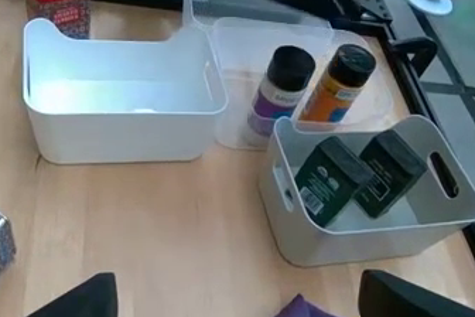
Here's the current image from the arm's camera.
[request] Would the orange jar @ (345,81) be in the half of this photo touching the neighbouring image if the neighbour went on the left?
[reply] no
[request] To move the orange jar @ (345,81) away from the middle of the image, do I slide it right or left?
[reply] right
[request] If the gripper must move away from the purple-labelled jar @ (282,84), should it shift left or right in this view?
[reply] left
